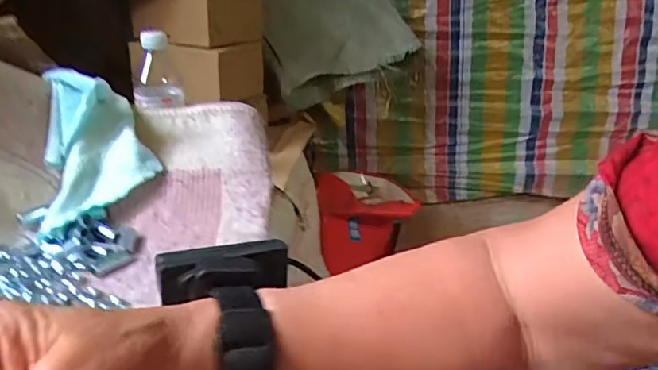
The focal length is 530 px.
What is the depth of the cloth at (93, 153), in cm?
56.0
